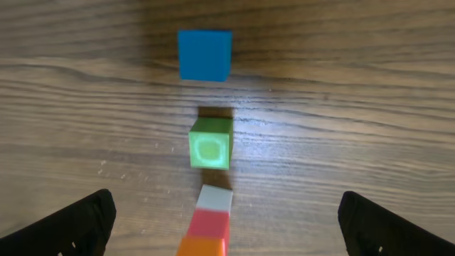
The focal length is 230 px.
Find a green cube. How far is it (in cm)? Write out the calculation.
Pixel: (212, 130)
Edge pixels: (211, 118), (211, 168)
Apparent span = 168 - 118 = 50 px
True span ≈ 3.5 cm
Depth = focal length × true span / apparent span = 230 × 3.5 / 50 = 16.1 cm
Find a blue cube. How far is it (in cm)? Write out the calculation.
Pixel: (204, 45)
Edge pixels: (203, 80), (205, 31)
Apparent span = √((205 - 203)² + (80 - 31)²) = 49 px
True span ≈ 2.6 cm
Depth = focal length × true span / apparent span = 230 × 2.6 / 49 = 12.2 cm
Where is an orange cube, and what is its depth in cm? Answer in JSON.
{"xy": [195, 242], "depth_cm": 14.3}
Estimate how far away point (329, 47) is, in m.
0.145
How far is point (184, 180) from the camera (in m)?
0.194
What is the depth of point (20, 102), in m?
0.182
